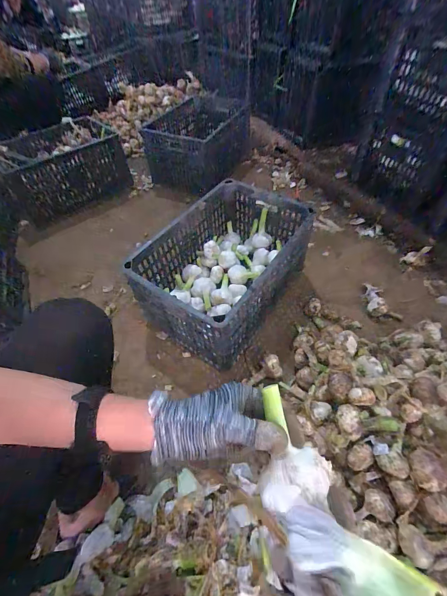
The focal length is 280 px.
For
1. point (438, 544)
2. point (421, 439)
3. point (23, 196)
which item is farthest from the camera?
point (23, 196)

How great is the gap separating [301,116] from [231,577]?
1.272 m

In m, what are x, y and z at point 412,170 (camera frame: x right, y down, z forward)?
(0.568, -0.382, 0.847)

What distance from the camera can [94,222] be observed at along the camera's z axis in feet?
4.132

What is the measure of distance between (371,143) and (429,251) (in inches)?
14.98

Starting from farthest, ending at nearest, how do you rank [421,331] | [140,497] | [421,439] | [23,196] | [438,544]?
[23,196], [421,331], [140,497], [421,439], [438,544]

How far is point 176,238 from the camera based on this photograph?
2.578ft

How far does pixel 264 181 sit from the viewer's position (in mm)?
1321

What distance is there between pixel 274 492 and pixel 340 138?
1.124m

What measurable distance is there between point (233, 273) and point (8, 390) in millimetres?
617

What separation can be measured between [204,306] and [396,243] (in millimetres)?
681

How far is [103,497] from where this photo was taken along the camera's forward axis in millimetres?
509

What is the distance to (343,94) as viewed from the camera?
86.0cm

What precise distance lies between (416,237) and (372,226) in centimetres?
15.2

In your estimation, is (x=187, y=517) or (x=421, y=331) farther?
(x=421, y=331)

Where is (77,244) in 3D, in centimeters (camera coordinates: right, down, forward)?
(-67.4, -24.7, 129.7)

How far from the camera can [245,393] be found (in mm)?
293

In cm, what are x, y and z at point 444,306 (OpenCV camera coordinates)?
(62.4, 2.4, 79.4)

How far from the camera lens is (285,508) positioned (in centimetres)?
23.0

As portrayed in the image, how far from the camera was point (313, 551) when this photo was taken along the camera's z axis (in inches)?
7.82

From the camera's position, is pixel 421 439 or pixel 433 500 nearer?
pixel 433 500

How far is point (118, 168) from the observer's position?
48.54 inches

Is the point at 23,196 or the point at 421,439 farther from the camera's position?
the point at 23,196
